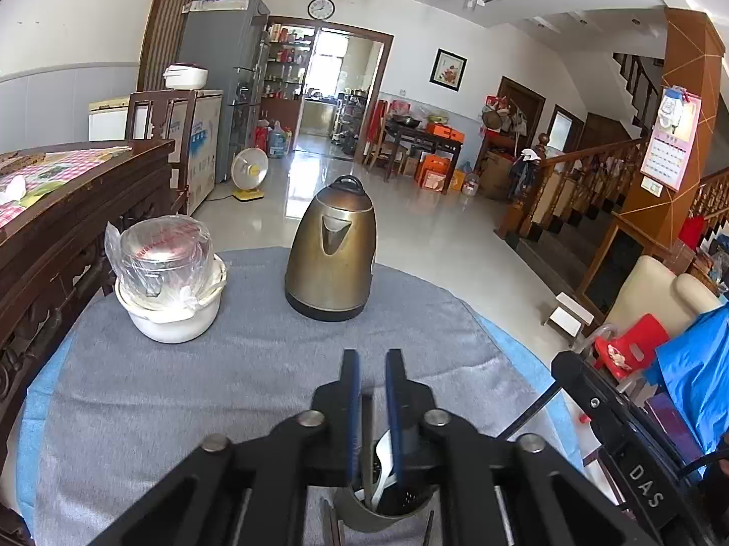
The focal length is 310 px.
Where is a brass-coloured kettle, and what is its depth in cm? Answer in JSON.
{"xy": [332, 260], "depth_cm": 47.4}
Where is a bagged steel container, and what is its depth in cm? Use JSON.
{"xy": [167, 286], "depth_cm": 33.2}
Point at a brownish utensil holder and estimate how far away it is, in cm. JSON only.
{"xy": [369, 520], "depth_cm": 21.1}
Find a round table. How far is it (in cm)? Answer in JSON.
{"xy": [167, 386], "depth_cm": 32.9}
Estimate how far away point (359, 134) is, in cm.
405.2
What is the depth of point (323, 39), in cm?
324.6
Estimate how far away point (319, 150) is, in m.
4.092
